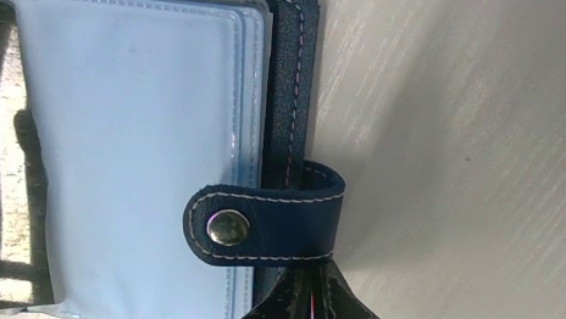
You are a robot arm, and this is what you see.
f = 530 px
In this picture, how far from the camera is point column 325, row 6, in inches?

4.9 in

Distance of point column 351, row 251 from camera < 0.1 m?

no

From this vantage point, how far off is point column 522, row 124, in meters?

0.128 m

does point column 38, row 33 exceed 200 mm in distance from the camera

no

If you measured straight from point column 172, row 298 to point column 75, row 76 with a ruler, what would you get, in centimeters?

6.7 cm

